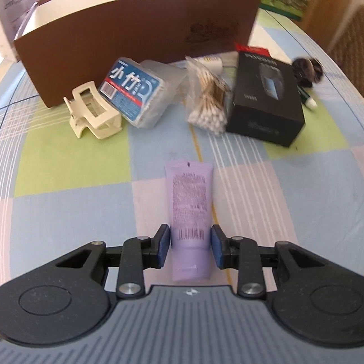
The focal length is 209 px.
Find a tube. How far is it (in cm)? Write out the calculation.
Pixel: (190, 207)
Edges: (169, 221), (212, 221)
Apparent span = 212 - 169 = 43 px
Actual span ≈ 3.2 cm
Distance = focal length * actual span / apparent span = 209 * 3.2 / 43 = 15.6 cm
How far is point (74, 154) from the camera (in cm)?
20.3
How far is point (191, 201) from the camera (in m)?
0.154
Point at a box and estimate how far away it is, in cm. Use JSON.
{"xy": [140, 31], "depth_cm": 20.4}
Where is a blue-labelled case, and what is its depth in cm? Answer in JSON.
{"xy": [136, 92], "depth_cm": 19.8}
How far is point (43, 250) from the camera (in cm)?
15.5
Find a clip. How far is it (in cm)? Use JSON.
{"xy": [92, 115], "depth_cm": 19.6}
